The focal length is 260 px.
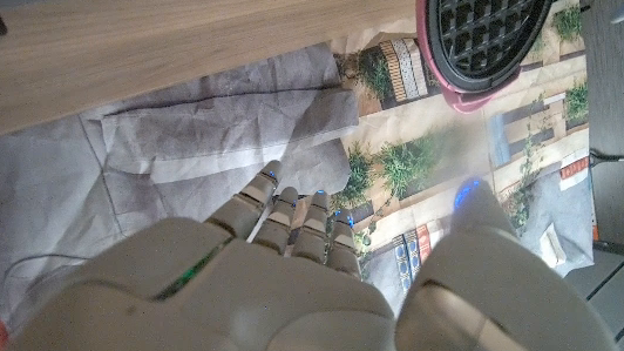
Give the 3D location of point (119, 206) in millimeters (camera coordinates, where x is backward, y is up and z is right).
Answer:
(-436, -47, -307)

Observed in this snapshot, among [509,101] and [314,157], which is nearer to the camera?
[314,157]

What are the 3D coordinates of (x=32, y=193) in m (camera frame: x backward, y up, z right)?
(-0.407, -0.026, -0.406)

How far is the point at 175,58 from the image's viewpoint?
0.361 m

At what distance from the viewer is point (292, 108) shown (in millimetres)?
527

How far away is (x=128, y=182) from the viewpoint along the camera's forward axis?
441 millimetres

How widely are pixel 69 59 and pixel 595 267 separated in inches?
102.00

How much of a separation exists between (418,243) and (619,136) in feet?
6.149

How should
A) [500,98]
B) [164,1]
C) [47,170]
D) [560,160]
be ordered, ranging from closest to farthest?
[164,1] → [47,170] → [500,98] → [560,160]

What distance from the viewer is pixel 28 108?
34.7cm

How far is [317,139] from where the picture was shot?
52.9cm

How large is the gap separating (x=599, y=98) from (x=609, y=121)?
144 millimetres

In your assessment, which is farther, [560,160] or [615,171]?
[615,171]

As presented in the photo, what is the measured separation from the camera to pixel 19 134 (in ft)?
1.314

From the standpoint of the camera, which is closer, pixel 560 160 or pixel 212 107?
pixel 212 107

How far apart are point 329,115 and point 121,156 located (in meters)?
0.358

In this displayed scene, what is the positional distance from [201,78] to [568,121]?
1.022 meters

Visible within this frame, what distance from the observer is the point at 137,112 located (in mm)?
444

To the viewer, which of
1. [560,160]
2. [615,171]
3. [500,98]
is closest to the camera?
[500,98]

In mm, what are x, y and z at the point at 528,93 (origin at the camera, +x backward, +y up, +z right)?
(-696, 208, 597)

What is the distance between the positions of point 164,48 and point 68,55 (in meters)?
0.087

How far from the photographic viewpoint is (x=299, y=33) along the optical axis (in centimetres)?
43.9

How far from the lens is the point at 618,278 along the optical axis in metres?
1.447
